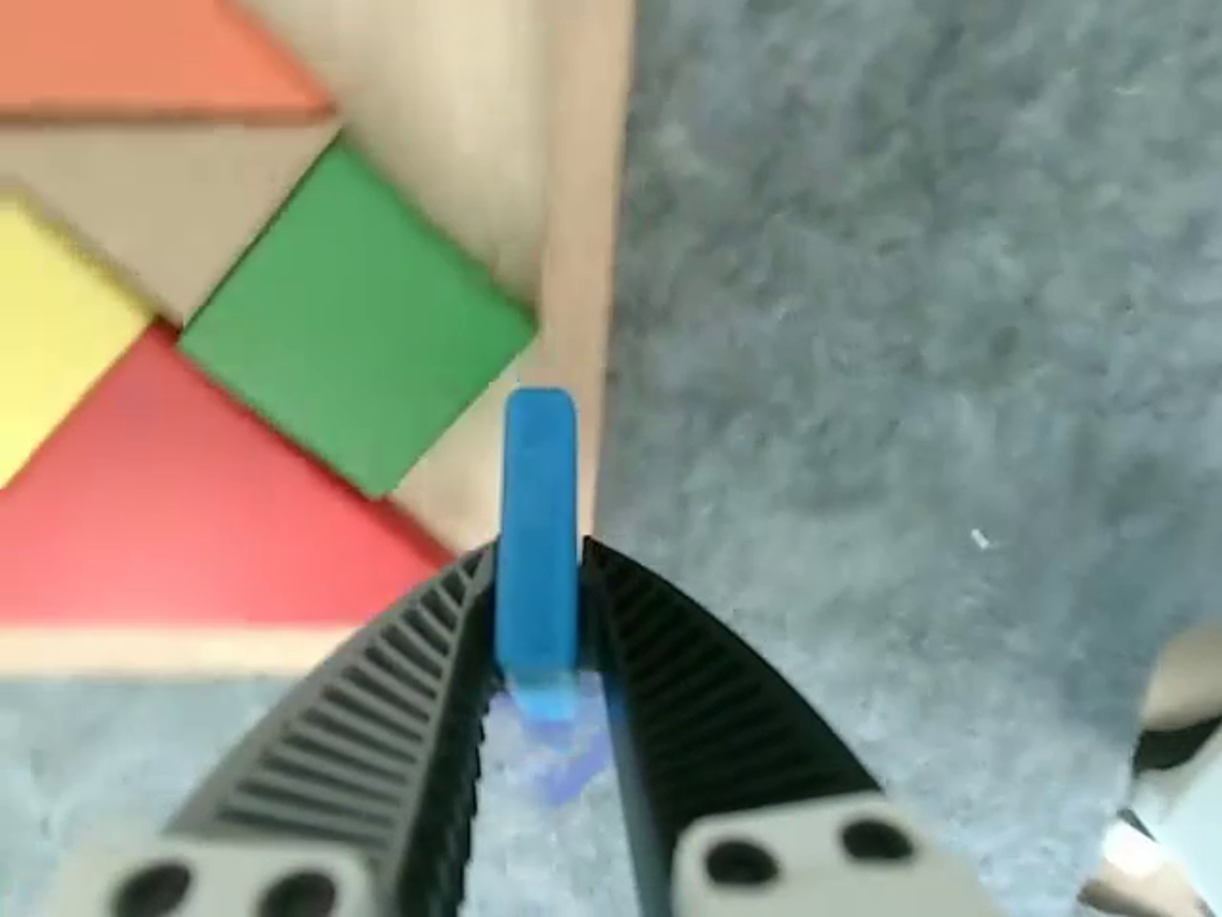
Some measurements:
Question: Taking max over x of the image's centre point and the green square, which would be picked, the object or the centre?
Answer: the centre

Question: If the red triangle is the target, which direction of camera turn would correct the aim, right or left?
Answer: left

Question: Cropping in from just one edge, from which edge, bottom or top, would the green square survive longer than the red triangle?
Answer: bottom

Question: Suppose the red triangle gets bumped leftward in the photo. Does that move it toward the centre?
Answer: no

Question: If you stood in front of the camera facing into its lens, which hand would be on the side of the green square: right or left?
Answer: right

